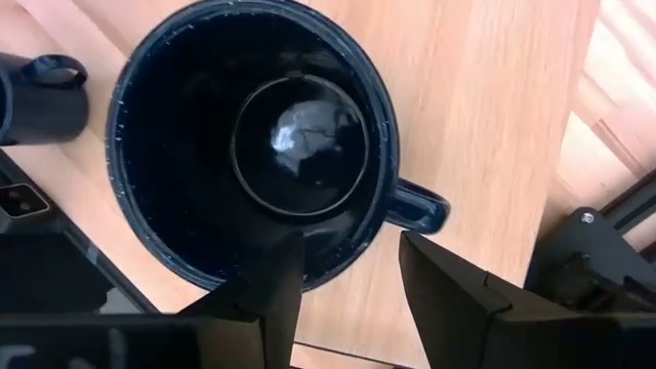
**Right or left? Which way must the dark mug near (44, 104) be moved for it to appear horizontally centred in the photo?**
right

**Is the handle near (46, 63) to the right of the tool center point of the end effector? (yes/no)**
no

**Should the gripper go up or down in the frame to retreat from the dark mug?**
down

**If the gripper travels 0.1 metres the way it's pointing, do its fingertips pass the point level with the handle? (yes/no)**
no

